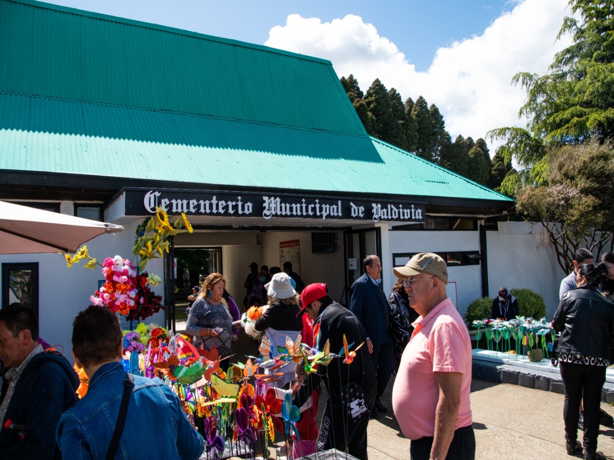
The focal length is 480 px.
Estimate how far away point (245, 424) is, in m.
2.896
